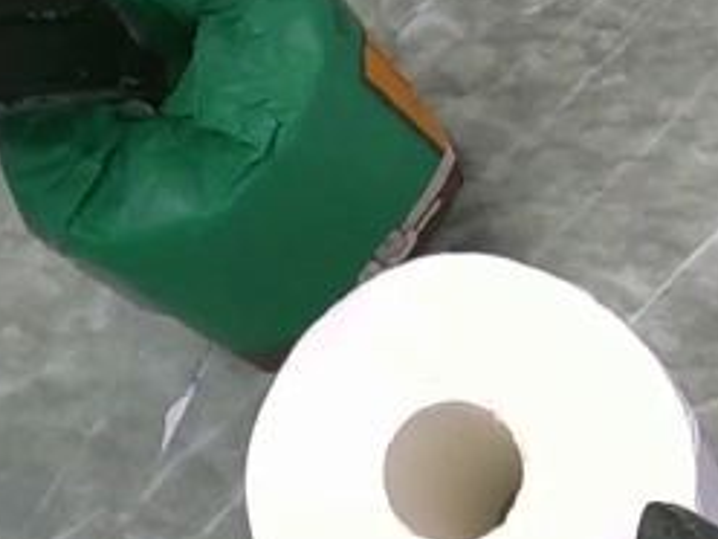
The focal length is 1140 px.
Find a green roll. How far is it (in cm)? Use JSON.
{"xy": [288, 172], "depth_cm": 30.9}
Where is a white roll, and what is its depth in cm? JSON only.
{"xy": [470, 433], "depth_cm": 27.4}
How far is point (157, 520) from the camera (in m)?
0.418
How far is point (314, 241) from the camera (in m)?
0.336
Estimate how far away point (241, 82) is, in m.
0.306
